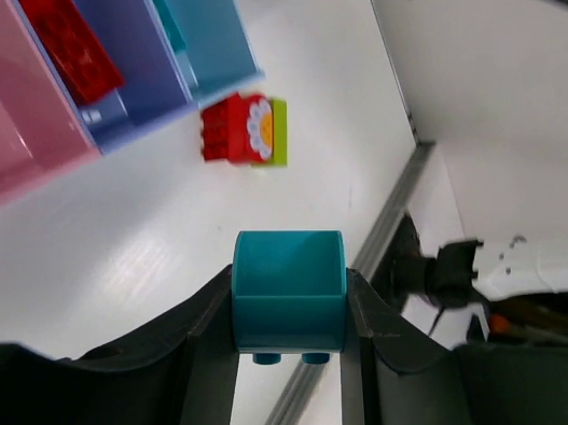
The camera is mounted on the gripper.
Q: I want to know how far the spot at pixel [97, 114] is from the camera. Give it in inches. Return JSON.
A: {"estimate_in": 11.9}
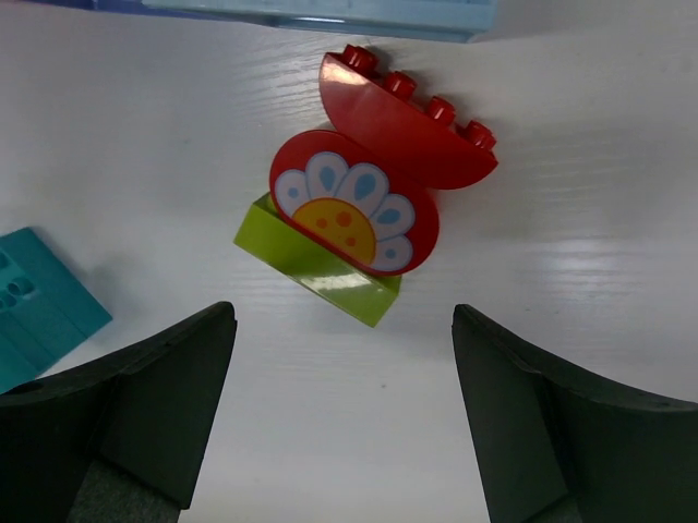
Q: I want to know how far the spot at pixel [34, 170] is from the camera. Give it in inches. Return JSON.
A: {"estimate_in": 7.9}
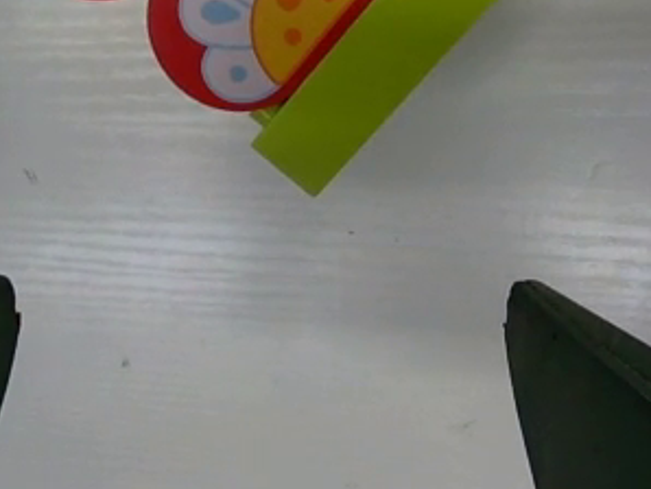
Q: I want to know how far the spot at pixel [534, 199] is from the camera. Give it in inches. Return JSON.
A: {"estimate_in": 8.7}
